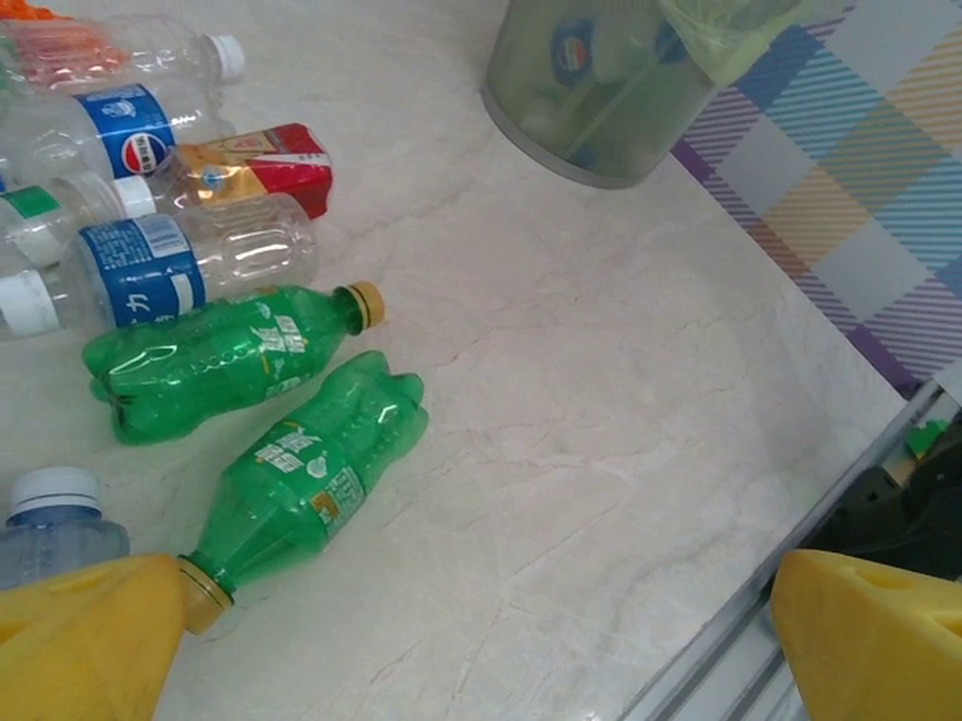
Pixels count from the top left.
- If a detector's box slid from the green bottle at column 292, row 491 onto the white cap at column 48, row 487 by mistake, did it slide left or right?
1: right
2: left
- 2
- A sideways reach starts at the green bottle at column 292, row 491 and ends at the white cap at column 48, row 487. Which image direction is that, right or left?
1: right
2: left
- 2
